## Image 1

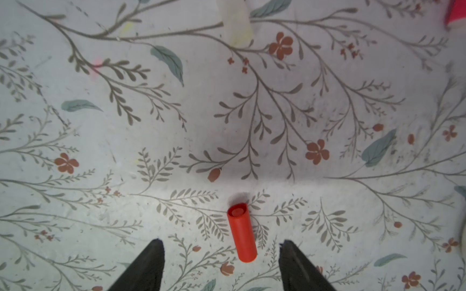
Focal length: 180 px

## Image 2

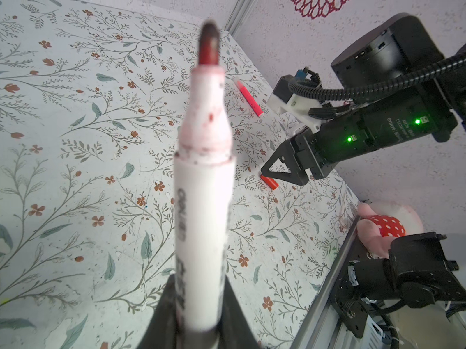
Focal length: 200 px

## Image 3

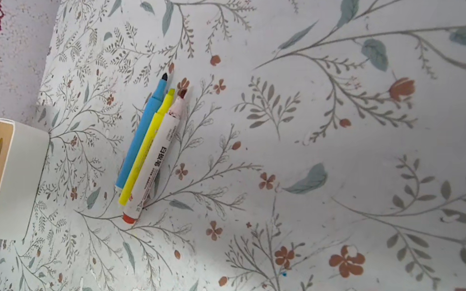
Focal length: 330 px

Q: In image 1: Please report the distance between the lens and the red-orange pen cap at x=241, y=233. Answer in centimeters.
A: 13.3
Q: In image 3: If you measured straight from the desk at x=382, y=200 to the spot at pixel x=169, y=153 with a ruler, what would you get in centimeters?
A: 17.4
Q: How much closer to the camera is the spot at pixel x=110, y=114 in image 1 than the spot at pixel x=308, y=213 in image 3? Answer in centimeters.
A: 10.8
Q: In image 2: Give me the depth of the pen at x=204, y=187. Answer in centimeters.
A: 4.5
